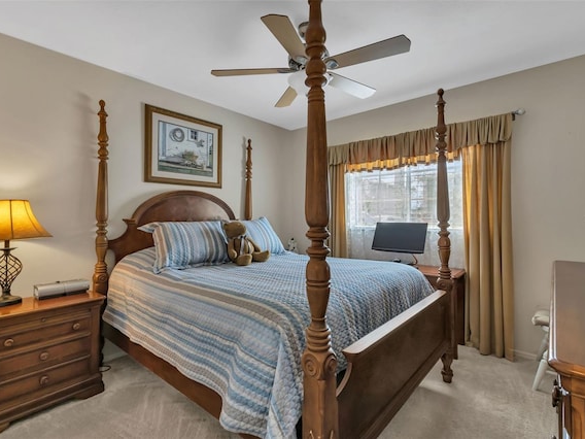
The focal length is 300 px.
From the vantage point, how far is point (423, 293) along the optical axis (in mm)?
2276

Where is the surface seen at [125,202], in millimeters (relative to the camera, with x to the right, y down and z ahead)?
(-1548, -158, 2794)

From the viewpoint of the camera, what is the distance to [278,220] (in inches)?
173

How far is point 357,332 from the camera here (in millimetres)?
1524

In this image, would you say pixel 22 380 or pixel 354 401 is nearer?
pixel 354 401

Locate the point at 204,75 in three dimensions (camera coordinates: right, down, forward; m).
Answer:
(-0.81, -1.32, 2.78)

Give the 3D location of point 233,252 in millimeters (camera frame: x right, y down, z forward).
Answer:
(-525, 295, 2674)

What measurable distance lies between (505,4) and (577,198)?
1622 millimetres

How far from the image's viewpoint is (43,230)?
2.08m

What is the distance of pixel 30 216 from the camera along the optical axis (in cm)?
204

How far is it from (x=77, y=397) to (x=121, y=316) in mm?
554

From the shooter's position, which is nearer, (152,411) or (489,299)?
(152,411)

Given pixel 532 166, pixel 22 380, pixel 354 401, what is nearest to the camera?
pixel 354 401

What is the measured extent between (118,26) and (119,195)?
136 cm

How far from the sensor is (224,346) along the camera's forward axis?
1400 millimetres

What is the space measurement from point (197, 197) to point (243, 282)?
1721mm

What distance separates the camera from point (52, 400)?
6.37 feet

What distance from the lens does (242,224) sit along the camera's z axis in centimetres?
289

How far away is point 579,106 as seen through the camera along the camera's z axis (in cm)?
242

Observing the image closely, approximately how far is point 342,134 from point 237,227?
1996mm

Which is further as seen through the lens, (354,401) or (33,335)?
(33,335)

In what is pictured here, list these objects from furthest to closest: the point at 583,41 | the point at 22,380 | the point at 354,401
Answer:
the point at 583,41, the point at 22,380, the point at 354,401

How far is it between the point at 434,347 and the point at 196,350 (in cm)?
160
